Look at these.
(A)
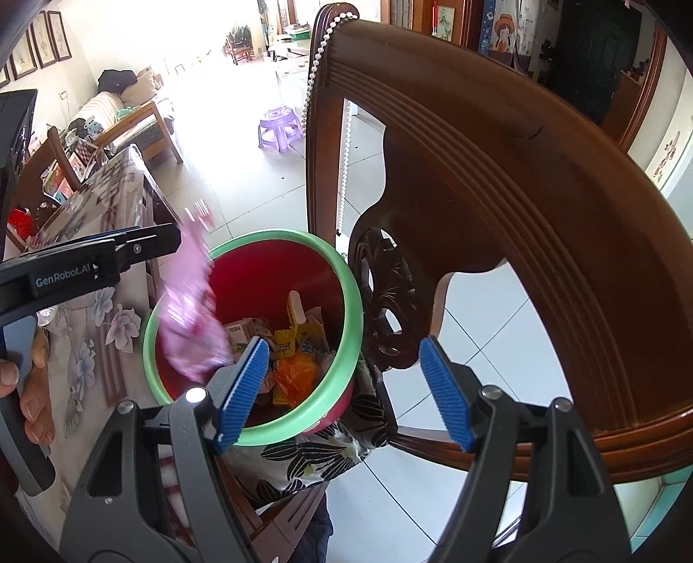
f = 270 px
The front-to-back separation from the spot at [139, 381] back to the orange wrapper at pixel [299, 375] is 5 inches.
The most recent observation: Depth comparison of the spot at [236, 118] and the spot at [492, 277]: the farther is the spot at [236, 118].
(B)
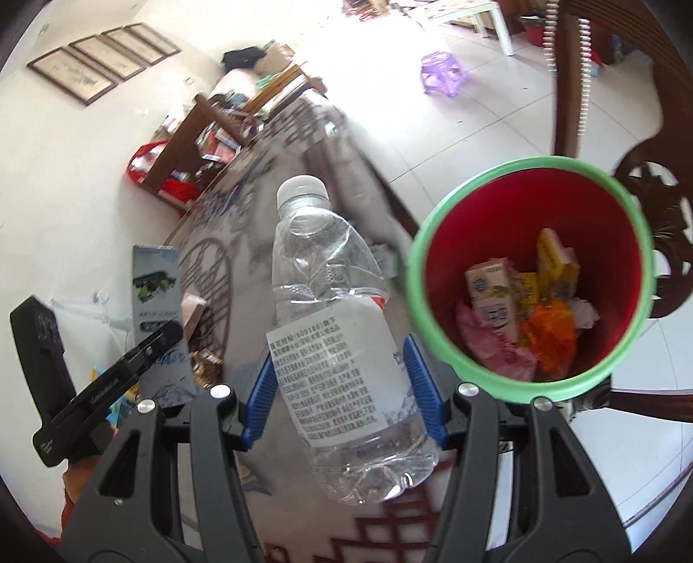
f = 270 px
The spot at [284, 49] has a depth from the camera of 92 inches.
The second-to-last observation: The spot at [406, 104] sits 6 inches from the camera.
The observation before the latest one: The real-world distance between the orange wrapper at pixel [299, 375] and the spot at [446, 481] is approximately 32 inches.
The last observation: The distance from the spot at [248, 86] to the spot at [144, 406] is 107 inches.
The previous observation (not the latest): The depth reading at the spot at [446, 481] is 26 inches.
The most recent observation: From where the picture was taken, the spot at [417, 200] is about 46 inches away.
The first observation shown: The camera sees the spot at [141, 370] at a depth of 8 inches.
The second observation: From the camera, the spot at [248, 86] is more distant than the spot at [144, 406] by 74 inches.
